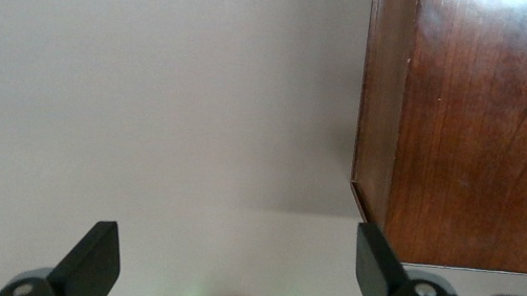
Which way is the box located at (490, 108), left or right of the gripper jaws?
Right, as far as I can tell.
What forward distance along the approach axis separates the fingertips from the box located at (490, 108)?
255 mm from the fingertips.
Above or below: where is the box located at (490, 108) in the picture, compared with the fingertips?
In the picture, the box located at (490, 108) is above the fingertips.
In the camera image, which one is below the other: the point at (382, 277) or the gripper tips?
The point at (382, 277) appears below the gripper tips in the camera image.
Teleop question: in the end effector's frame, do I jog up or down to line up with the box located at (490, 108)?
Move the gripper up.
